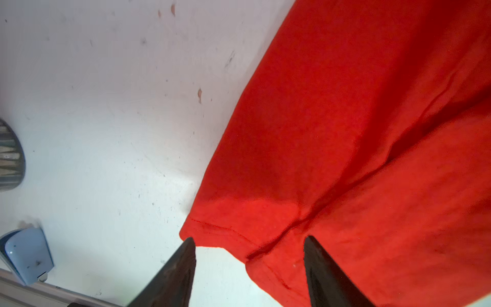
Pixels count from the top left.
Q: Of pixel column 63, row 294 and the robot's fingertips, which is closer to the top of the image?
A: The robot's fingertips
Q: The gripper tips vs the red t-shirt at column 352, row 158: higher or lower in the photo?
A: Lower
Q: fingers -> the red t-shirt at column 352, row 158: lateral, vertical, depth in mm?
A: Right: 76 mm, then up: 30 mm, then forward: 43 mm
